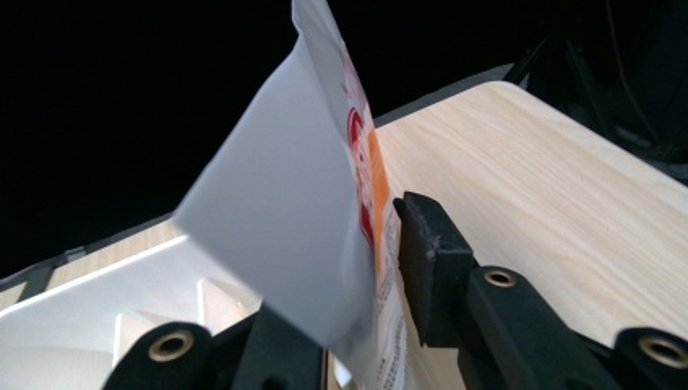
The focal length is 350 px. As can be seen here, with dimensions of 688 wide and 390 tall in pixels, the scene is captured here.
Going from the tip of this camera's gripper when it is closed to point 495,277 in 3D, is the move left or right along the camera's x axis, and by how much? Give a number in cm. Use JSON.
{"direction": "right", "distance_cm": 2.1}

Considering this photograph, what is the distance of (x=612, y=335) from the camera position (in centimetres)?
20.5

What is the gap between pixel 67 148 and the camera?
83.8cm

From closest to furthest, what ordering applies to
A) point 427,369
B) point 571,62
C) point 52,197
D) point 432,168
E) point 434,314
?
1. point 434,314
2. point 427,369
3. point 432,168
4. point 52,197
5. point 571,62

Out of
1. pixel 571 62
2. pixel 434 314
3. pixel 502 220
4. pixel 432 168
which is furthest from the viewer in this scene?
pixel 571 62

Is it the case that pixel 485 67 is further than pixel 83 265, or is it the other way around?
pixel 485 67

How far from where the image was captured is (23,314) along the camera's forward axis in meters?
0.19

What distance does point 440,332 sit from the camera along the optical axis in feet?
0.26

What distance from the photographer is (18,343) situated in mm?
196

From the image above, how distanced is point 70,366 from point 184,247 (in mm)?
112

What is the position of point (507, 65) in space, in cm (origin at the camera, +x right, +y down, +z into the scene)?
(53.4, -42.0, 114.4)

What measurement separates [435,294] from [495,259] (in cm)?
20.0

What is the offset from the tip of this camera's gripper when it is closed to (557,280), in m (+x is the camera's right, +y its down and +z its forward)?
(0.133, 0.050, 0.120)

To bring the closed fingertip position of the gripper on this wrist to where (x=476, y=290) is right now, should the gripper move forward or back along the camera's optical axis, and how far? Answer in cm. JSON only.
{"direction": "back", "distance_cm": 4.7}

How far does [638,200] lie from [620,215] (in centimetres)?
2.1

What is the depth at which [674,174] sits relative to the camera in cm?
97.9

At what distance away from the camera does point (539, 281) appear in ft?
0.77

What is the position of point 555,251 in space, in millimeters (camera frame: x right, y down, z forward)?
(149, 40, 246)

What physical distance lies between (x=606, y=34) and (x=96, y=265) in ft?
4.12

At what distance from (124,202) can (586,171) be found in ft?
3.60

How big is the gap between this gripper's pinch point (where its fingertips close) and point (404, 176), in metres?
0.22

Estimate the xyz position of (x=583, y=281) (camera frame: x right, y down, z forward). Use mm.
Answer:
(156, 57, 228)

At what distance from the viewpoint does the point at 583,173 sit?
285 mm

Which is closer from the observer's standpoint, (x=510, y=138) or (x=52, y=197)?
(x=510, y=138)

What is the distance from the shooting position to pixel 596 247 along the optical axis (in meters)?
0.24

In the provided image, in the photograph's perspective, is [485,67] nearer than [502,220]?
No

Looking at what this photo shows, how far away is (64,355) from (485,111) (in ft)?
1.30
